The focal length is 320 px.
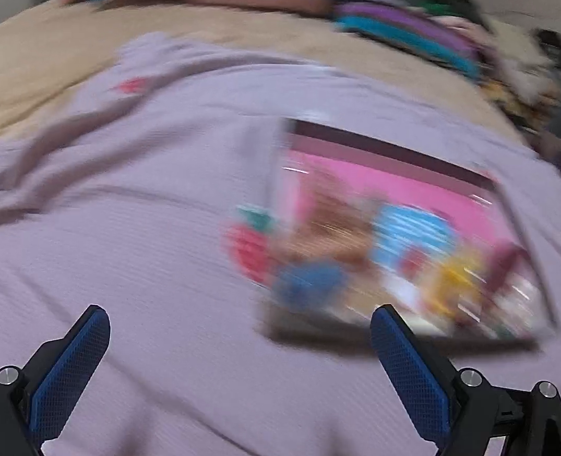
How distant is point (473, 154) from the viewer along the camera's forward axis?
48.5 cm

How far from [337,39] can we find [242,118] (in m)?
0.702

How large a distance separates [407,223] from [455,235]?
6.7cm

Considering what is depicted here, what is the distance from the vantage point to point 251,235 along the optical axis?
0.843 feet

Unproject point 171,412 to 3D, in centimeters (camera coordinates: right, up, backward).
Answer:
(-5.8, -10.6, -15.3)

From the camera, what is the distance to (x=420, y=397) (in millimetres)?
75

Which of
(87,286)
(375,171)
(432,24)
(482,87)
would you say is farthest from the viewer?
(482,87)

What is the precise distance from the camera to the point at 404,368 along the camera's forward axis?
0.086m

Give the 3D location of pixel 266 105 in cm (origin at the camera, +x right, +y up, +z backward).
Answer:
(-1.5, 16.0, -39.8)

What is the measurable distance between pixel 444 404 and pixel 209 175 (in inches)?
10.22

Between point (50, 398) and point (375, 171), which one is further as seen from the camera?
point (375, 171)

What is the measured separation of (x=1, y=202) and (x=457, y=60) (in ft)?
4.465

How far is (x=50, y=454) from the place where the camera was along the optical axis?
0.372 feet

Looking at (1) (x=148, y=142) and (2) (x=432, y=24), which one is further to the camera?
(2) (x=432, y=24)

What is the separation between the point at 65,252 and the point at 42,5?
1.529 meters

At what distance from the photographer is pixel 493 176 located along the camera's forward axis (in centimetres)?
45.4

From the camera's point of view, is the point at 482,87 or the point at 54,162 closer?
the point at 54,162

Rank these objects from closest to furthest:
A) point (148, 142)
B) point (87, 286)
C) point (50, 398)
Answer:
point (50, 398)
point (87, 286)
point (148, 142)

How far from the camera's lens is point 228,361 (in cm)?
18.6

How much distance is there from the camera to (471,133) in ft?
1.829

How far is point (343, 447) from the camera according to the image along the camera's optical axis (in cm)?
16.1

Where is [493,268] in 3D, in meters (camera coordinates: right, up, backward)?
(0.197, -0.037, -0.246)

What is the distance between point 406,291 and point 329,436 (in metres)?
0.131
